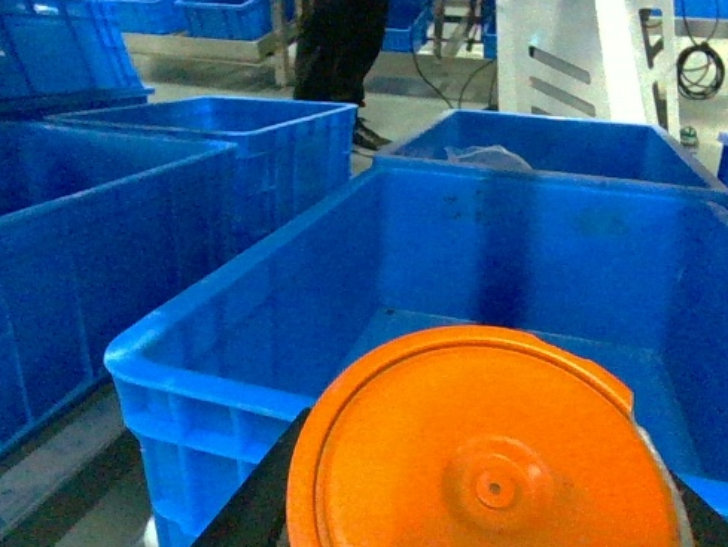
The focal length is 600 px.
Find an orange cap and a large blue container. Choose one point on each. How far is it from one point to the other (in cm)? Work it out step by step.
Orange cap: at (478, 485), depth: about 6.5 cm
Large blue container: at (606, 146), depth: about 98.6 cm
Difference across the image: about 44.5 cm
Depth difference = 98.6 - 6.5 = 92.1 cm
Straight-line distance = sqrt(difference across the image^2 + depth difference^2) = sqrt(44.5^2 + 92.1^2) = 102.3 cm
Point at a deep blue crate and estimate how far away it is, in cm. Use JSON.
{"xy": [40, 234], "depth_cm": 43.0}
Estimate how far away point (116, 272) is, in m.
0.521
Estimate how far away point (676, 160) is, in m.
0.751
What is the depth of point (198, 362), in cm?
30.4
